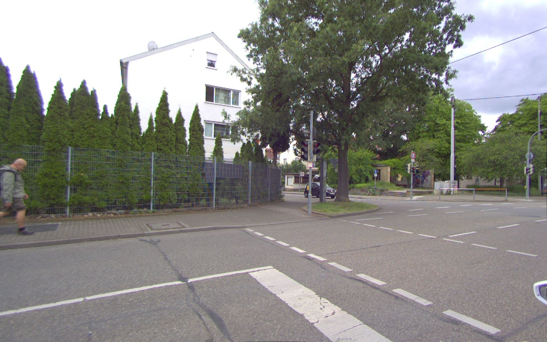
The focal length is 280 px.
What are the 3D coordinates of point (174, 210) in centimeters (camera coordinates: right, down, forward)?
(-370, 132, 1029)

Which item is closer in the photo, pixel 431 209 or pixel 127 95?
pixel 127 95

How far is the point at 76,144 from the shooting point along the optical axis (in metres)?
8.97

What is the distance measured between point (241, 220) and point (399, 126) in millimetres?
38705

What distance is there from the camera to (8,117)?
8.10m

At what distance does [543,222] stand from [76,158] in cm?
1593

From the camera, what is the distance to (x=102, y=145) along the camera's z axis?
934cm

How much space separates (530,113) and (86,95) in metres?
49.3

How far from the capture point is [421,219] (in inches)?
415

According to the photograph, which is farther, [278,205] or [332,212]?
[278,205]

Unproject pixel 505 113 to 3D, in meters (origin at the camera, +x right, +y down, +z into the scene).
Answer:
(31.98, -8.00, 38.98)

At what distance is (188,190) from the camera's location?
11.2 m

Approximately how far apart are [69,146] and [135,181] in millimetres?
2192

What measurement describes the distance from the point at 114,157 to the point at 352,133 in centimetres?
1151

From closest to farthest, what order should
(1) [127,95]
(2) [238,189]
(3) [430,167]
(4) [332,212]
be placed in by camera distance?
(1) [127,95]
(4) [332,212]
(2) [238,189]
(3) [430,167]

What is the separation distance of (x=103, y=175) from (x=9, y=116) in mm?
2847

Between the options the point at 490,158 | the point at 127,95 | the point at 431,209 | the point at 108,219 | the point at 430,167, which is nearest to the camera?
the point at 108,219

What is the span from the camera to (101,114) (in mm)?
9504

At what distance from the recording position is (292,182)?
1864 inches

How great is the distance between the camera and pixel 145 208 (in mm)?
10107

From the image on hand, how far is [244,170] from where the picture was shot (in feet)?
45.8

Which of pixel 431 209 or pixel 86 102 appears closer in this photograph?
pixel 86 102

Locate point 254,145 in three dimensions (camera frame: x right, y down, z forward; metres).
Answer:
(-1.17, -1.43, 15.31)
